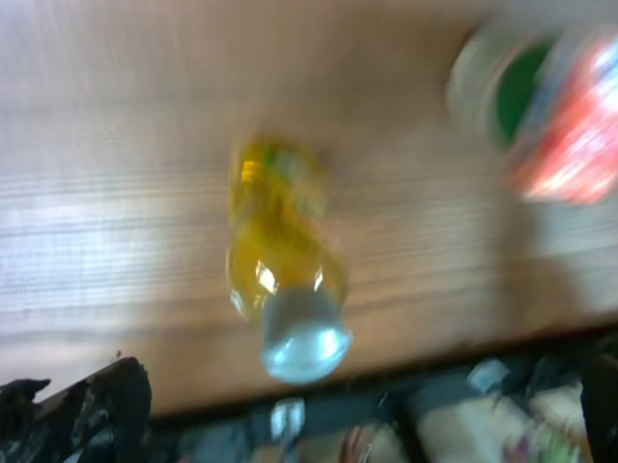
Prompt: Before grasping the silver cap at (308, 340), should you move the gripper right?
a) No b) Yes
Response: a

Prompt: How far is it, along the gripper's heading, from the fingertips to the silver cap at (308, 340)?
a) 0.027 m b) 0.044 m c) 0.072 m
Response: b

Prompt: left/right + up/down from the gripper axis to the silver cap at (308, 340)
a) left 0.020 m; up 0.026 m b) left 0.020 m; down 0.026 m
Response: b

